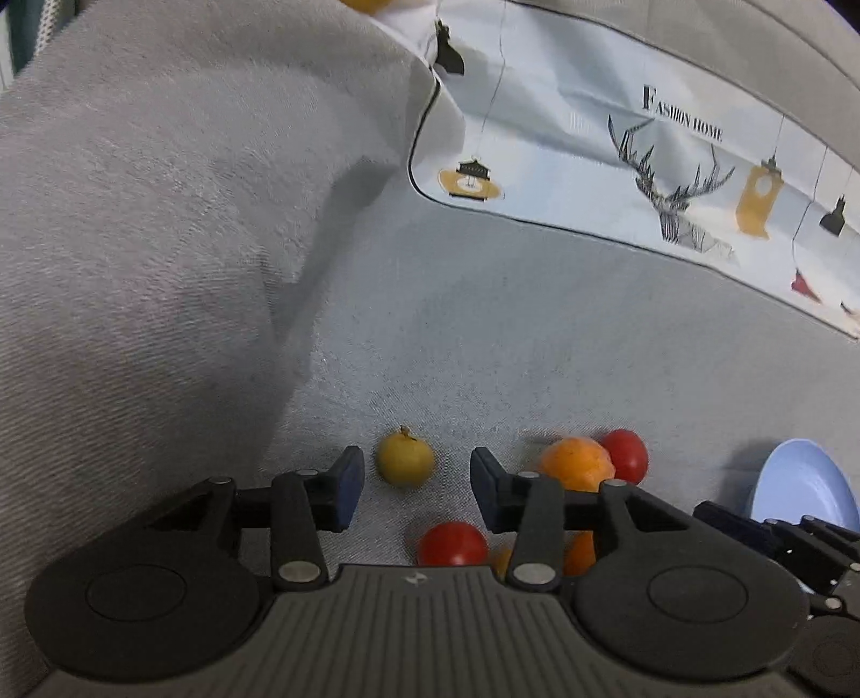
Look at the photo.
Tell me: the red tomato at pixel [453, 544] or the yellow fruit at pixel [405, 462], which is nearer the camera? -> the red tomato
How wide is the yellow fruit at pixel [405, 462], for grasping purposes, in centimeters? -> 3.0 cm
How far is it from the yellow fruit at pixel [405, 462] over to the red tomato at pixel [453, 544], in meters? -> 0.046 m
